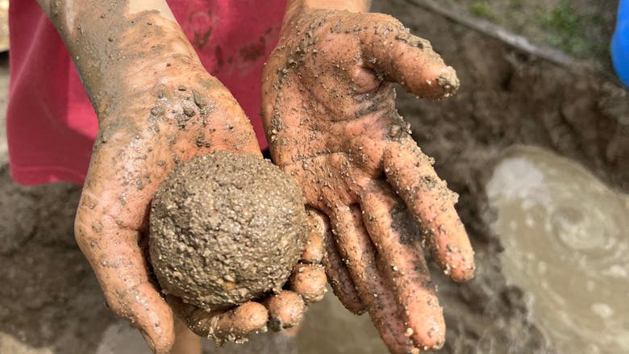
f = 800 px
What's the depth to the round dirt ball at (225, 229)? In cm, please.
Roughly 33.9 cm.
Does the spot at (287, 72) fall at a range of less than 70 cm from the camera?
Yes
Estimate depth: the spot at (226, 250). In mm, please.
Its depth is about 339 mm.
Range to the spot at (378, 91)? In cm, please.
That's 36.4 cm.
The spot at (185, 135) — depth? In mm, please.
Somewhere near 367 mm.
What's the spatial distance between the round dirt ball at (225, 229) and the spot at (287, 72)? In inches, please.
Close to 3.7 in.
